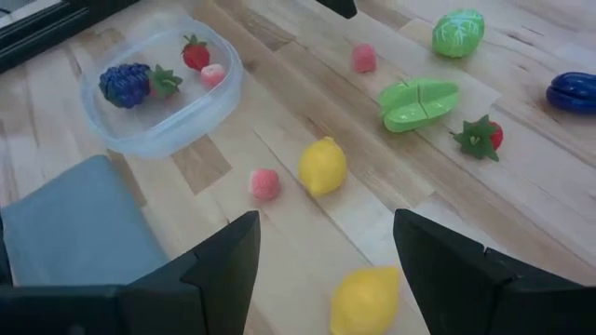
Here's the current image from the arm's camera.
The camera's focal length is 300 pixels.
required vertical gripper shift to the small red strawberry at pixel (196,52), wrist frame: up by 59 mm
nearest to tool tip (the tupperware vs the yellow lemon at pixel (323,166)): the yellow lemon
remaining stroke from the fingertips to the small red strawberry at pixel (196,52): 295 mm
the small red strawberry at pixel (196,52) lateral side relative to the gripper: left
